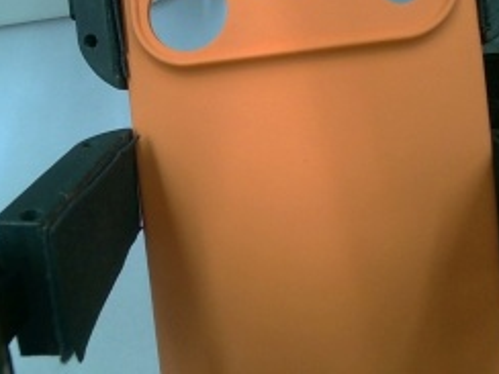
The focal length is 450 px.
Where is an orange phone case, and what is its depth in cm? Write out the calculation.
Location: (311, 123)
Opposite edges: (140, 144), (484, 113)
Size in the image = √((484 − 140)² + (144 − 113)²) = 345 px
Physical size ≈ 6.8 cm
Distance = focal length × physical size ÷ size in the image = 450 × 6.8 ÷ 345 = 8.9 cm
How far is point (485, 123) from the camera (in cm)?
8.9
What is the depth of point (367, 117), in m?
0.08
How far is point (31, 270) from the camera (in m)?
0.07
